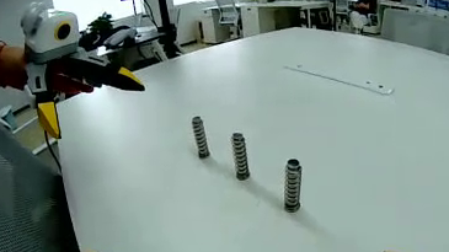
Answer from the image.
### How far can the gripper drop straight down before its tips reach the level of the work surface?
approx. 8.6 cm

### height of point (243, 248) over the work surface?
approx. 0.0 cm

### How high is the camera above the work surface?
approx. 20.4 cm

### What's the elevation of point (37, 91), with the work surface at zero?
approx. 15.0 cm

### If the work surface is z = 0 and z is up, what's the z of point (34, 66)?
approx. 18.0 cm

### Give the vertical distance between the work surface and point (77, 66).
approx. 15.4 cm

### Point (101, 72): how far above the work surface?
approx. 13.3 cm

